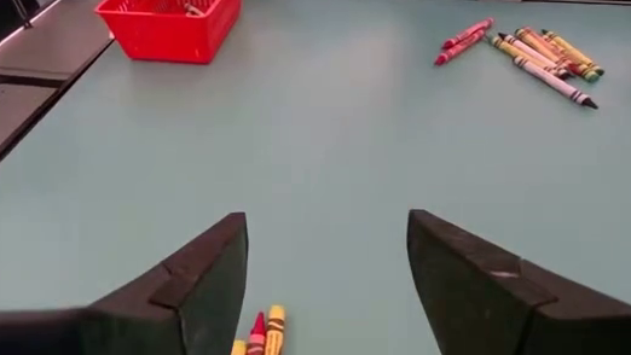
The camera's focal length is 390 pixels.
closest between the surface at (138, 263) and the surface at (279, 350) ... The surface at (279, 350).
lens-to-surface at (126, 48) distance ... 15in.
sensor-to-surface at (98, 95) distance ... 13in.
